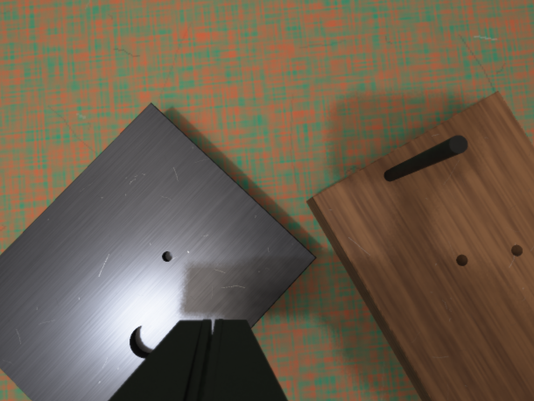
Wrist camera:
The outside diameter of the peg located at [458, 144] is 0.5cm.
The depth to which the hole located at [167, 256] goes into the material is 0.5cm.
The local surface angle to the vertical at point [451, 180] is 90°.
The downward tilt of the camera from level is 84°.
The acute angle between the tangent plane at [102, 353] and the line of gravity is 90°.
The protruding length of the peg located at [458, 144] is 4.7cm.
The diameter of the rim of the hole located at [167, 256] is 0.4cm.
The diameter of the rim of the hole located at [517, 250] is 0.5cm.
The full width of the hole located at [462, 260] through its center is 0.5cm.
